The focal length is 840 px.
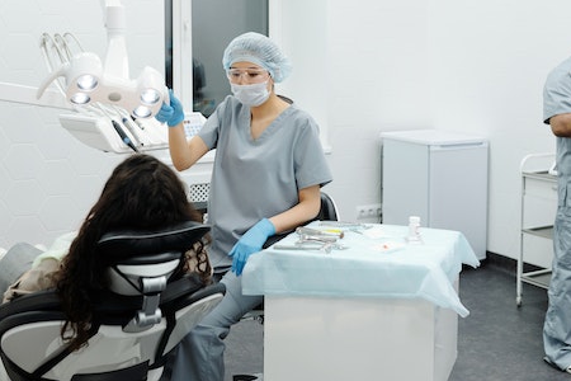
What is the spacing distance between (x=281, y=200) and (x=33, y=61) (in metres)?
1.88

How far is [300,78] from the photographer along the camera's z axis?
505 centimetres

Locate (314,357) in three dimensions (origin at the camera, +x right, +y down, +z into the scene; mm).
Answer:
(75, 438, 2195)

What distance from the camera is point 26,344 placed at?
6.20ft

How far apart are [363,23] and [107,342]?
10.9 feet

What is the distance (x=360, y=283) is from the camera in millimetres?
2118

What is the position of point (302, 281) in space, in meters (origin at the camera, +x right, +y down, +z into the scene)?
(0.04, 0.24, 2.18)

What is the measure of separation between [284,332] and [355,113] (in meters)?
2.90

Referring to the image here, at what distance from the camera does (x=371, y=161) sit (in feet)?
16.6

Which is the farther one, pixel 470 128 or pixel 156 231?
pixel 470 128

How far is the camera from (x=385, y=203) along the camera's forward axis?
16.3 feet

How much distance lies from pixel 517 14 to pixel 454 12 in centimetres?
51

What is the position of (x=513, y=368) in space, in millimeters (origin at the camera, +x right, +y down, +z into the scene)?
(930, 729, 3381)

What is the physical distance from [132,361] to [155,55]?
253 cm

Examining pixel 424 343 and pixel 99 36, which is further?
pixel 99 36

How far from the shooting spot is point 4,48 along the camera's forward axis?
3.99 meters

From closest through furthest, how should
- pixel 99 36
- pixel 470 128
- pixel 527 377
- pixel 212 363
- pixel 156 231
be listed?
pixel 156 231 → pixel 212 363 → pixel 527 377 → pixel 99 36 → pixel 470 128

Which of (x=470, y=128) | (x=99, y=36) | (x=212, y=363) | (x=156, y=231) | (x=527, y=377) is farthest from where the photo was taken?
(x=470, y=128)

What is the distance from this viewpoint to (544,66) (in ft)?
14.4

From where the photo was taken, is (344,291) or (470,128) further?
(470,128)

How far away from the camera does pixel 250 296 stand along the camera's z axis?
2.55 meters

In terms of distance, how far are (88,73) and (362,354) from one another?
973mm

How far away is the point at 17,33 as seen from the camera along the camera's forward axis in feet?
13.2
